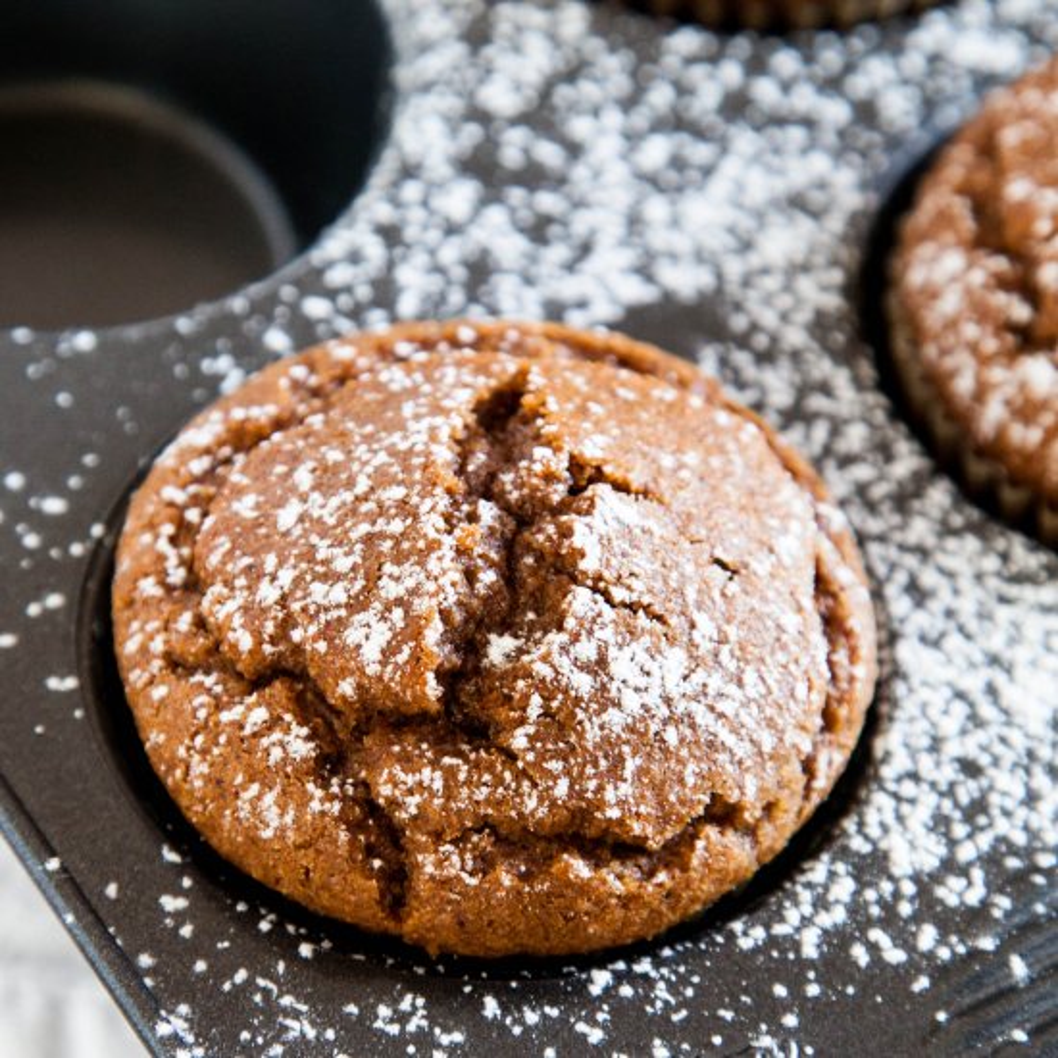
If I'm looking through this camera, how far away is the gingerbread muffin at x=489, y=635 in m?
Its depth is about 0.189 metres.
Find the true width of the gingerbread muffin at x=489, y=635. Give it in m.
My estimate is 0.069 metres.
